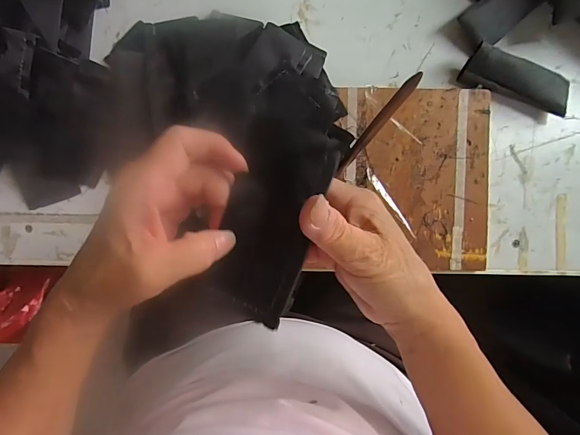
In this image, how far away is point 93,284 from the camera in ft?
0.621

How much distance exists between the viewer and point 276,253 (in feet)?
0.710

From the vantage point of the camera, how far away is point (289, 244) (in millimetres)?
216

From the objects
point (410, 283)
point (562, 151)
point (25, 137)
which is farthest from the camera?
point (562, 151)

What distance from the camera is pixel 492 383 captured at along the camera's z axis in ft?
0.797

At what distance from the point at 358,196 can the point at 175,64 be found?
0.237 metres

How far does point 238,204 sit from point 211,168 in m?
0.026

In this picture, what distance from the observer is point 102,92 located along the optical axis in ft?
1.168

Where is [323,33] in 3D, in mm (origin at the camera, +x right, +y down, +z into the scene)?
(33, -186, 375)

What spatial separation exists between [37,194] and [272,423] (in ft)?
1.020

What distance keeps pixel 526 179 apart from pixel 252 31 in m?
0.311

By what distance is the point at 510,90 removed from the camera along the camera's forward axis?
35.8cm

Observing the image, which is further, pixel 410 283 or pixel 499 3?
pixel 499 3

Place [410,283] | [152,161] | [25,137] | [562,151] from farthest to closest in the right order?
1. [562,151]
2. [25,137]
3. [410,283]
4. [152,161]

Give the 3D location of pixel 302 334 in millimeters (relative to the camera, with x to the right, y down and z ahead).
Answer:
(11, 110, 347)

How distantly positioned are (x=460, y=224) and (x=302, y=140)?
0.775ft

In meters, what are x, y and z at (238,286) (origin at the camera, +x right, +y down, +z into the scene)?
(-0.031, 0.041, 0.219)

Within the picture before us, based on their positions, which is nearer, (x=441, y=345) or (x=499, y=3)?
(x=441, y=345)

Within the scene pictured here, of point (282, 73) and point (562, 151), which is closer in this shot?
point (282, 73)

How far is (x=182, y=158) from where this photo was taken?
193 mm

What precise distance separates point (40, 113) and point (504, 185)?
459 millimetres

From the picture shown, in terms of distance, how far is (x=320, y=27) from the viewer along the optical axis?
0.375m

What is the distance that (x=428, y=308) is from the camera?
0.731 ft
